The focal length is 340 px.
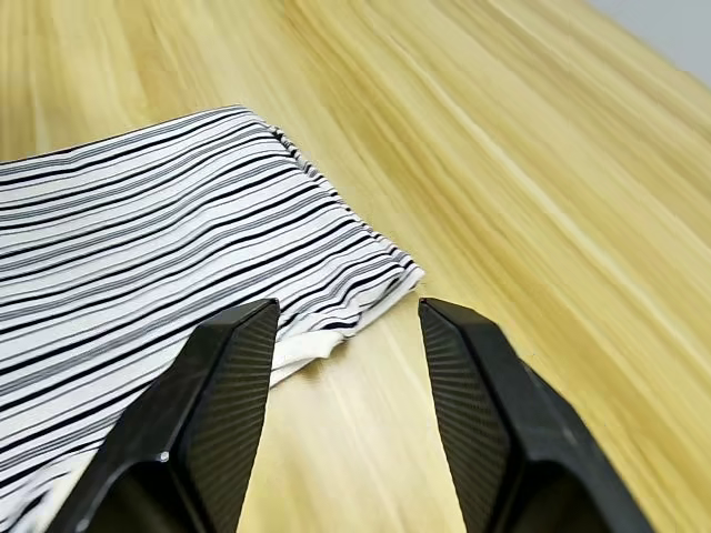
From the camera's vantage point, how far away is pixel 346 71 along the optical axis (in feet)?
1.223

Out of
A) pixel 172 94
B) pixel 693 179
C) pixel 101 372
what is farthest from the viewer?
pixel 693 179

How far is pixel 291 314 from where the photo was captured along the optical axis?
201mm

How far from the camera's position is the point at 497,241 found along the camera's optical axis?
276 mm

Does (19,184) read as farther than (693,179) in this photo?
No

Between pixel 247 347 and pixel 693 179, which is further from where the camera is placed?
pixel 693 179

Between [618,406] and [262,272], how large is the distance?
0.242 metres

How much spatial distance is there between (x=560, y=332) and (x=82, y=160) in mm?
357

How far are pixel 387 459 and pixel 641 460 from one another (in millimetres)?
157

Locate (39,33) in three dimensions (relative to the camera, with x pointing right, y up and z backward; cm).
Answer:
(-29.8, 23.9, -30.7)

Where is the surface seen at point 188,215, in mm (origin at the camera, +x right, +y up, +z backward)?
(-110, 46, -225)

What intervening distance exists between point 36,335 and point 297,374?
0.440 feet

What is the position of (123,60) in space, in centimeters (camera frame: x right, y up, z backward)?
(-21.3, 20.8, -31.0)

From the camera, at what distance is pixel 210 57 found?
0.337 m

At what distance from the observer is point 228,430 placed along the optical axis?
0.067 meters

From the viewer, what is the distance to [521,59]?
47.4cm

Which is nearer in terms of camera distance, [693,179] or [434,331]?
[434,331]

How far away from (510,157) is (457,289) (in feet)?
0.615

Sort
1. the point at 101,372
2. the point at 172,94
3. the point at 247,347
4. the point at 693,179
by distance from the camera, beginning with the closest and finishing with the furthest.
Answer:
the point at 247,347, the point at 101,372, the point at 172,94, the point at 693,179

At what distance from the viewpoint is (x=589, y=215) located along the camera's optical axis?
0.314m

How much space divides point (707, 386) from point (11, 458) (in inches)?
16.25

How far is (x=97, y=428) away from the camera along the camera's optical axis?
15.7 cm

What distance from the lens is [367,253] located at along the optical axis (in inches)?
8.76
